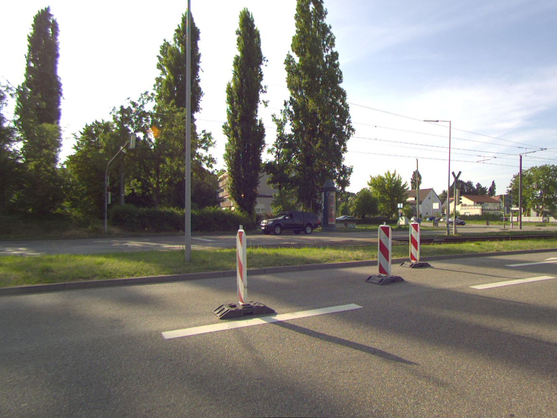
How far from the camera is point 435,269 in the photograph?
27.7 feet

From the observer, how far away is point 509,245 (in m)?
13.3

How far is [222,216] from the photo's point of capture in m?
30.3

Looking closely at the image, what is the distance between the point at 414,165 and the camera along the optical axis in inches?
2329

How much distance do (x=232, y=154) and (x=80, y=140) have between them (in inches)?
733

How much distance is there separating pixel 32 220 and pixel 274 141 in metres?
25.1

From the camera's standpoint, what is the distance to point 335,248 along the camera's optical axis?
436 inches

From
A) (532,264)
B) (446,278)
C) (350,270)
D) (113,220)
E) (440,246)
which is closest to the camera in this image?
(446,278)

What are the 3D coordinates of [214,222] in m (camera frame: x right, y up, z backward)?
(-5.50, -1.13, -29.62)

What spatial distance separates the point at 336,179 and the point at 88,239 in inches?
1212

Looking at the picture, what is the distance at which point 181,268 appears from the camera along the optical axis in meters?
7.59

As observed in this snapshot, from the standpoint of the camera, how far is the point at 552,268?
8.83m

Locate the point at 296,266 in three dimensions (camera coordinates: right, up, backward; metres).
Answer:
(0.46, -1.39, -8.56)

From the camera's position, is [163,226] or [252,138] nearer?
[163,226]

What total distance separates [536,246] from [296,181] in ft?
93.8

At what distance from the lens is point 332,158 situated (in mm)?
41105

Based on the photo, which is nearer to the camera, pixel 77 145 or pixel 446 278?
pixel 446 278

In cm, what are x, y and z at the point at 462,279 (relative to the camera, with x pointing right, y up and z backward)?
(398, -146, -729)

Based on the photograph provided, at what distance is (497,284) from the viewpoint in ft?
22.7

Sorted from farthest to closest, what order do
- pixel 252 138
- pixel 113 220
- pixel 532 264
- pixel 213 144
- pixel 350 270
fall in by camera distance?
pixel 252 138, pixel 213 144, pixel 113 220, pixel 532 264, pixel 350 270

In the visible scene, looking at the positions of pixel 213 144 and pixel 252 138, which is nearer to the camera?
pixel 213 144

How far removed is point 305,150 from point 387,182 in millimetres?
26684

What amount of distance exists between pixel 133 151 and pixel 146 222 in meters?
5.28
